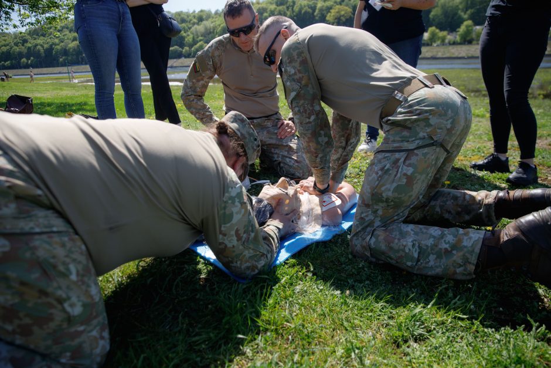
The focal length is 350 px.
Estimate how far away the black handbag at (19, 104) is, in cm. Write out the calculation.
Edges: (6, 102), (33, 107)
Actual size ≈ 26.0 cm
Apparent size = √((33 - 6)² + (107 - 102)²) = 27 px
Depth = focal length × actual size / apparent size = 350 × 26.0 / 27 = 337.0 cm
